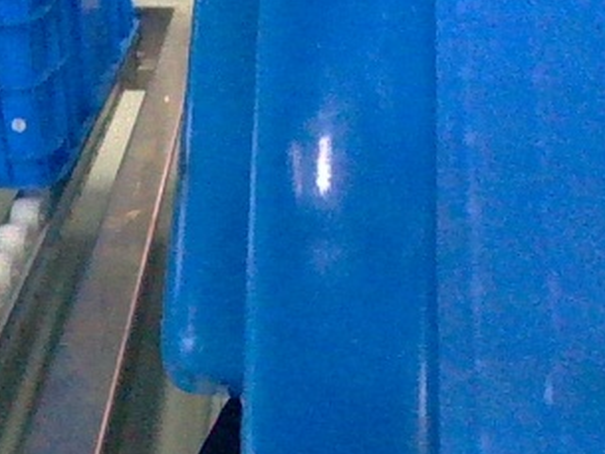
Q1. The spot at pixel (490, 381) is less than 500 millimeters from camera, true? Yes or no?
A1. yes

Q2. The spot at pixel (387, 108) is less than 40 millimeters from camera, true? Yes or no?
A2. no

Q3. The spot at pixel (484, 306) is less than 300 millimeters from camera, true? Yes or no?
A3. yes

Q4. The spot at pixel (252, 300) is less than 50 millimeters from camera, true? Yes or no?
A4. no

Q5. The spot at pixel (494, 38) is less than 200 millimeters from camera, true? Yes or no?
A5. no

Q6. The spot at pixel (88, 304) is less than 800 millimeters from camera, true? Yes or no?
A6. yes

